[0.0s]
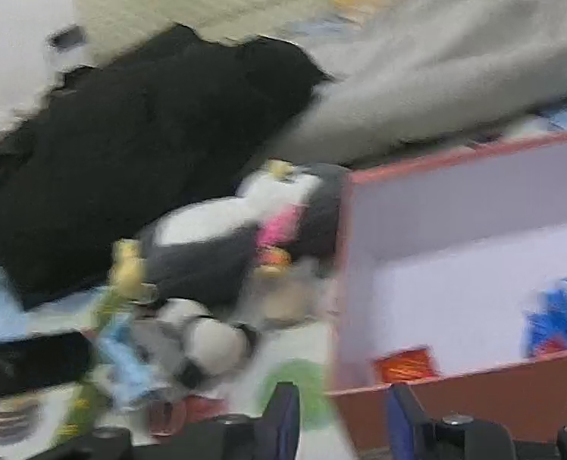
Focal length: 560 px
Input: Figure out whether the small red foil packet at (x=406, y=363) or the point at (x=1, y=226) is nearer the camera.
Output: the small red foil packet at (x=406, y=363)
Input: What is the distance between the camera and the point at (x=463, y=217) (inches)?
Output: 24.8 in
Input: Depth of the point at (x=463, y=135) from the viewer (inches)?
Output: 35.4 in
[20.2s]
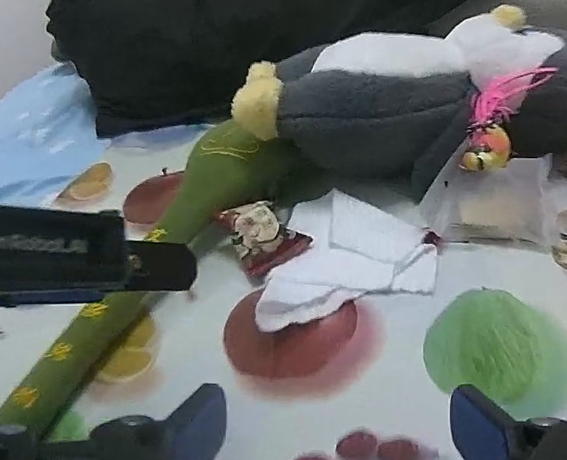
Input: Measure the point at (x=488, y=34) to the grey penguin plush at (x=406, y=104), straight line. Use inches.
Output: 4.2 in
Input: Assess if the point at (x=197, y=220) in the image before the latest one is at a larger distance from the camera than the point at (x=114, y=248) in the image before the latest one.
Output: nope
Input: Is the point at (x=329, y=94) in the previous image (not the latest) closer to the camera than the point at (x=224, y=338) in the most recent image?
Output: nope
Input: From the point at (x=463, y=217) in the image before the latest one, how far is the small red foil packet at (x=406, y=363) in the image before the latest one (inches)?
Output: 8.7 in
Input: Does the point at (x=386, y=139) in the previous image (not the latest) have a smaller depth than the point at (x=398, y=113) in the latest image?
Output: nope
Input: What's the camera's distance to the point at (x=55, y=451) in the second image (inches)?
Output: 3.3 in
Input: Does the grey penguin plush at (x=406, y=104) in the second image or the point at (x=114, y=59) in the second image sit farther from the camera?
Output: the point at (x=114, y=59) in the second image
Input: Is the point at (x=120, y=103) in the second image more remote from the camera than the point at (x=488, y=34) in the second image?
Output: yep
